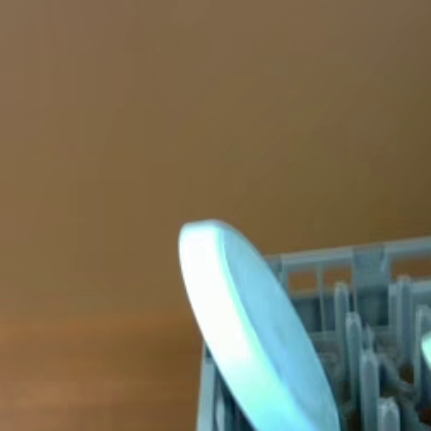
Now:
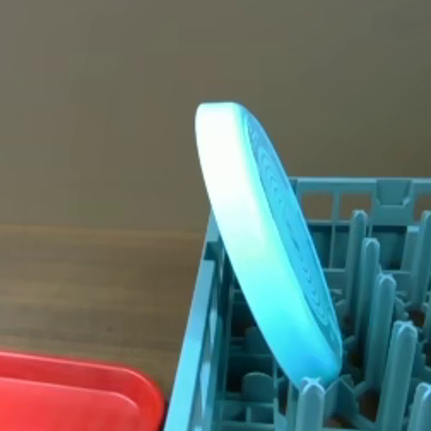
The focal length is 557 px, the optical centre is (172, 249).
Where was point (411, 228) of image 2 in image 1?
[391, 289]
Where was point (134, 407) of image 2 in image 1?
out of view
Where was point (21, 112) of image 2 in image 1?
[23, 221]
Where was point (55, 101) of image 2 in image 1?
[53, 208]
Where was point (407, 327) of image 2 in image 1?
[389, 409]
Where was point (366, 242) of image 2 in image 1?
[349, 320]
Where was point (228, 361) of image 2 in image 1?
out of view
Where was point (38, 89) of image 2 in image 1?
[36, 200]
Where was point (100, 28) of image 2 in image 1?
[85, 141]
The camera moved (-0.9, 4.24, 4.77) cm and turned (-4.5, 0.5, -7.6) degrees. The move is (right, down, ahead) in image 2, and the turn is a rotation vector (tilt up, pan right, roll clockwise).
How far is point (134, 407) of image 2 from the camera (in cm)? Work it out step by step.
Match in image 1: out of view, so can't triangulate
Depth ≈ 37.6 cm
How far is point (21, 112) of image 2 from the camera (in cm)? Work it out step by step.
Match in image 1: (23, 221)
Lens distortion: small
Without the rotation = (23, 221) rotated by (4.5, -0.5, 7.6) degrees = (24, 157)
Disparity in y = 157 − 112 = 45 px
Pixels from centre = 157 − 249 = -92 px
Depth = (focal length × move down − pixels from centre × move ahead) / disparity = (557 × 4.24 − (-92) × 4.77) / 45 = (2361.68 − (-438.84)) / 45 = 2800.52 / 45 = 62.2 cm
